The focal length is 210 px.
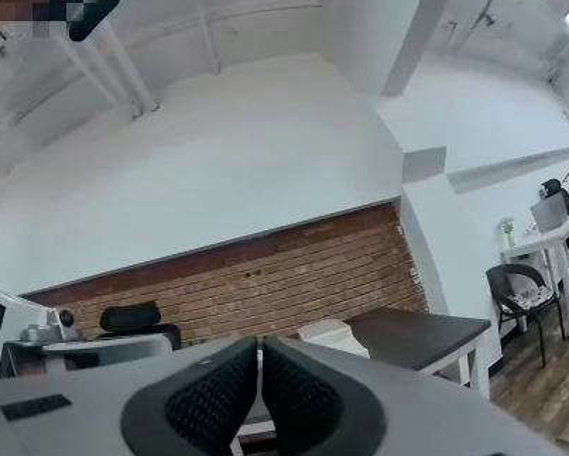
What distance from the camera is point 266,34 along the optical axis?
5.289ft

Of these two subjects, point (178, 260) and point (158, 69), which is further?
point (158, 69)

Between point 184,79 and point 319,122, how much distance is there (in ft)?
4.678

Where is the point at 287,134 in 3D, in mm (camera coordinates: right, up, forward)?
(29, 703, 1546)

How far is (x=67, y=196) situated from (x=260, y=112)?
188.2cm

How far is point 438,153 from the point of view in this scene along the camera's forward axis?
1338 mm

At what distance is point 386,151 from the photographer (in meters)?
1.440

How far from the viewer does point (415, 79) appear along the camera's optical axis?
1.796 metres

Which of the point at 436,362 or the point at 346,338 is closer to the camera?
the point at 436,362

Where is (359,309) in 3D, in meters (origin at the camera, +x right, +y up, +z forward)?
(0.500, -0.536, 1.336)

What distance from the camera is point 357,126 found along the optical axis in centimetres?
159.7

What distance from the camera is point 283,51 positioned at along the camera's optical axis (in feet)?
6.020

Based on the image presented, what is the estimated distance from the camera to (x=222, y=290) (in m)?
1.341

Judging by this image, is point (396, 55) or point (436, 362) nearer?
point (436, 362)

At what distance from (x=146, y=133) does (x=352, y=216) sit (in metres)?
1.830

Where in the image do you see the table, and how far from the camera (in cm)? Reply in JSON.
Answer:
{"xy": [427, 331], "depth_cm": 72.5}

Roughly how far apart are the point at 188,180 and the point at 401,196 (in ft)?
4.984

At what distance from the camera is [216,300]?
1321 mm
